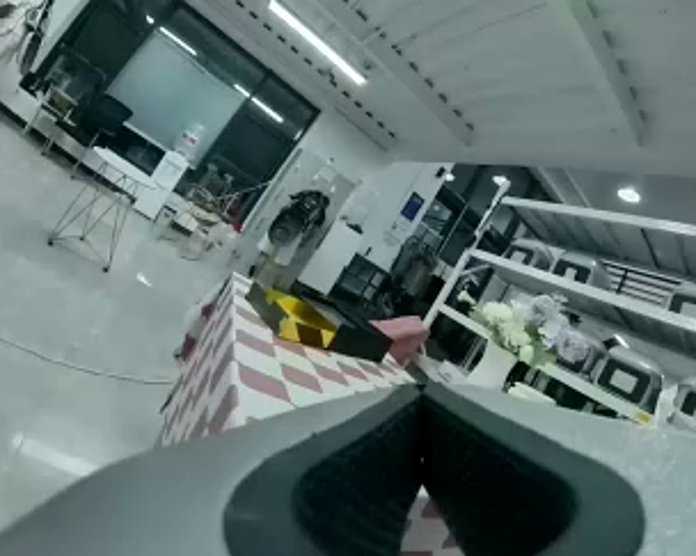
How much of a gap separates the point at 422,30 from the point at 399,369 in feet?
9.138

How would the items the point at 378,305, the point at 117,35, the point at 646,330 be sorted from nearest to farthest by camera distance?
the point at 646,330, the point at 117,35, the point at 378,305

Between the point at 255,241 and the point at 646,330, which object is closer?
the point at 646,330

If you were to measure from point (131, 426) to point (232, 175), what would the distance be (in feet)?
13.953

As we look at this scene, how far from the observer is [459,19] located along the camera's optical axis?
207.7 centimetres

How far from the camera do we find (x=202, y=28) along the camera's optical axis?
13.453ft

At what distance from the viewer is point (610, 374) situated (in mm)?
1395

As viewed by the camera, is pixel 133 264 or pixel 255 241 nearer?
pixel 133 264

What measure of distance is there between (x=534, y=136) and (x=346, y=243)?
116.11 inches

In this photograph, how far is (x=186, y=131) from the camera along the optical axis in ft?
13.420

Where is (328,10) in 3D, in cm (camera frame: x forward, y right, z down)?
(260.2, -27.0, -241.1)

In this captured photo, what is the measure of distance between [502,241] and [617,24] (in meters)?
5.887

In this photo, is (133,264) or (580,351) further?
(133,264)

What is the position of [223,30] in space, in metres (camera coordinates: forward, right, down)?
(4.185, -1.952, -3.450)

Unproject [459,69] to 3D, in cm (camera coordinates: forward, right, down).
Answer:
(266.8, 97.3, -189.9)

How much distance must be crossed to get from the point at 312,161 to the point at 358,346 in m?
3.987

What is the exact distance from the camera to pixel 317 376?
723 millimetres

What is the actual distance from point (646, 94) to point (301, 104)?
14.989 ft

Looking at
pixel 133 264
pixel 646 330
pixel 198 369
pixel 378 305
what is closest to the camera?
pixel 198 369

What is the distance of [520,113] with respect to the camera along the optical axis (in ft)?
8.847

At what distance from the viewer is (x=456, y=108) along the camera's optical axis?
3.310m

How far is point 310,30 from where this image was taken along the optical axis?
2.816 meters

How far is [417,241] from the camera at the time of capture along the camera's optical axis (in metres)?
5.959
